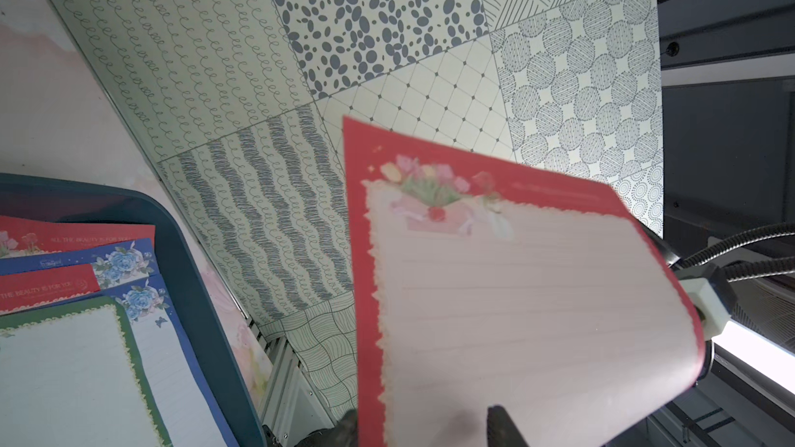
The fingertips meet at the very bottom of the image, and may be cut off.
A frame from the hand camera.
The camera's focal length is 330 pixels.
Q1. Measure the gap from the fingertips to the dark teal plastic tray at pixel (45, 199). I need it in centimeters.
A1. 37.7 cm

